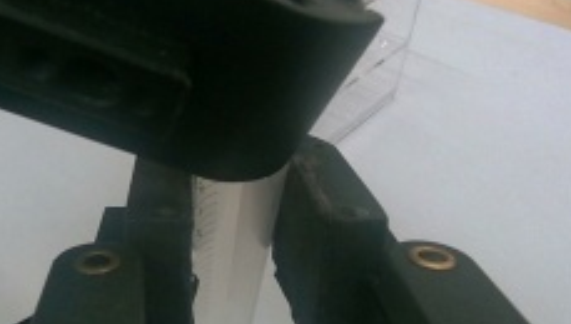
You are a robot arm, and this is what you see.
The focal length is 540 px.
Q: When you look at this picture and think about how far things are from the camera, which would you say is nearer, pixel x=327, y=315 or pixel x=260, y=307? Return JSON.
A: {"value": "pixel x=327, y=315"}
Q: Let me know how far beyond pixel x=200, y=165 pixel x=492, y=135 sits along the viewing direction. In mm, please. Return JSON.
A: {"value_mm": 213}
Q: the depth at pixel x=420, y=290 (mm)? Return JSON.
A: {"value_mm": 69}
